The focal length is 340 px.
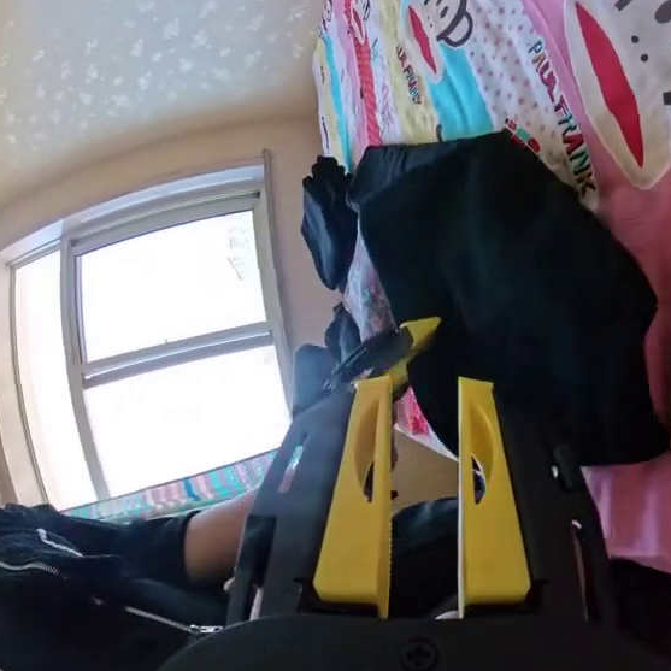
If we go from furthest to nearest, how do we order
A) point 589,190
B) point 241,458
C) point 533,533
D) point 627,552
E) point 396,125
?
1. point 241,458
2. point 396,125
3. point 589,190
4. point 627,552
5. point 533,533

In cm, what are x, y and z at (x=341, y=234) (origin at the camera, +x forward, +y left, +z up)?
(78.5, -0.8, 23.6)

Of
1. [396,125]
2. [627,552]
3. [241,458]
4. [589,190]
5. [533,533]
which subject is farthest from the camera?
[241,458]

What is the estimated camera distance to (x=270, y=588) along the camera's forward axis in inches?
2.20

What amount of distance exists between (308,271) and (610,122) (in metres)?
1.46

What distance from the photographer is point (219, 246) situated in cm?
173.0

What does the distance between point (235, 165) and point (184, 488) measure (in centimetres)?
149.0

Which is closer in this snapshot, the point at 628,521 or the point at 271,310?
the point at 628,521

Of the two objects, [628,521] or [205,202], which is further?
[205,202]

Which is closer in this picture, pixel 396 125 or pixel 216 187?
pixel 396 125

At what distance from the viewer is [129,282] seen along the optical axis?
1.67m

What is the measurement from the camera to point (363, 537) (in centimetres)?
6.3

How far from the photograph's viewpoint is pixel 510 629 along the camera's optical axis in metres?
0.04

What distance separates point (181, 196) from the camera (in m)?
1.65

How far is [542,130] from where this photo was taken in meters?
0.21

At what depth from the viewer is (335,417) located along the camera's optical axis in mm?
99

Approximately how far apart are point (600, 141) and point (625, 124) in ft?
0.08

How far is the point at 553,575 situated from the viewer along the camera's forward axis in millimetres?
45

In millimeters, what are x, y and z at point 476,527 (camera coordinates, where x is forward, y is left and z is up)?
(60, -29, -41)

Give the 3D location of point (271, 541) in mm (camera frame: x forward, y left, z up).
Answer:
(67, 16, -45)

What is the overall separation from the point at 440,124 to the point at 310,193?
21.38 inches

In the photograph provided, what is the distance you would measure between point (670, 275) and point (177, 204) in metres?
1.96

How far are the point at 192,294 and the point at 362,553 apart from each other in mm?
1810
